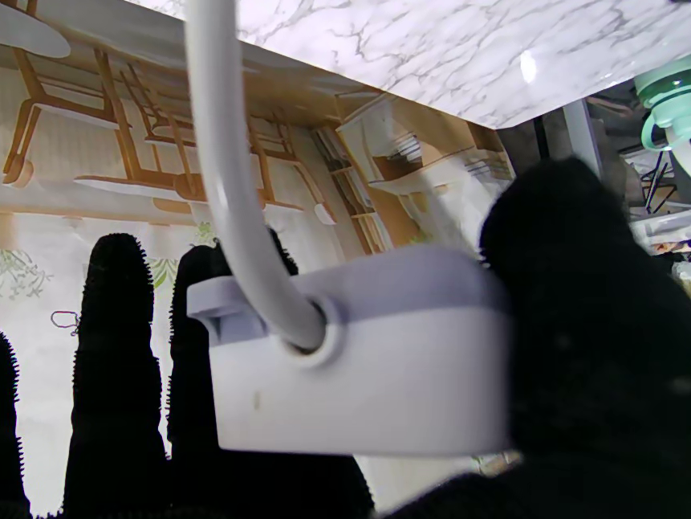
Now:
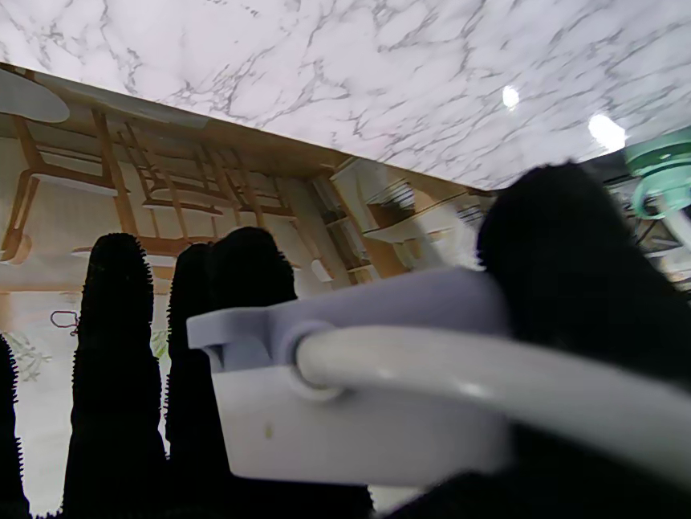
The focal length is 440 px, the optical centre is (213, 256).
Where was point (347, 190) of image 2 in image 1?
[353, 141]
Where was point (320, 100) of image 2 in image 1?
[321, 10]
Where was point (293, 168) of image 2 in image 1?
[297, 116]
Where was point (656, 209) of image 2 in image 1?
[664, 139]
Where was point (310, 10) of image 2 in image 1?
out of view
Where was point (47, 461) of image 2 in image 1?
[50, 371]
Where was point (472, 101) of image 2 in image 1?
[476, 13]
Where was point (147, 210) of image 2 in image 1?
[149, 145]
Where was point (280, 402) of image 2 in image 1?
moved
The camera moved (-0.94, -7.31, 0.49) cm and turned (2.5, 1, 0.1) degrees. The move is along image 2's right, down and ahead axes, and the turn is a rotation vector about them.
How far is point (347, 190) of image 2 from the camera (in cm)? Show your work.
Same point in image 1: (353, 141)
Lens distortion: small
With the camera's turn undone = (353, 141) rotated by (-2.5, -1, -0.1) degrees = (343, 162)
Parallax in y = 162 − 190 = -28 px
Pixels from centre = 162 − 256 = -94 px
Depth = (focal length × move down − pixels from centre × move ahead) / parallax = (440 × (-7.31) − (-94) × 0.49) / (-28) = (-3216.4 − (-46.06)) / (-28) = -3170.34 / (-28) = 113.2 cm
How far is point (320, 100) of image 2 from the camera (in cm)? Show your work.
Same point in image 1: (321, 10)
Lens distortion: small
With the camera's turn undone = (321, 10) rotated by (-2.5, -1, -0.1) degrees = (310, 35)
Parallax in y = 35 − 100 = -65 px
Pixels from centre = 35 − 256 = -221 px
Depth = (focal length × move down − pixels from centre × move ahead) / parallax = (440 × (-7.31) − (-221) × 0.49) / (-65) = (-3216.4 − (-108.29)) / (-65) = -3108.11 / (-65) = 47.8 cm
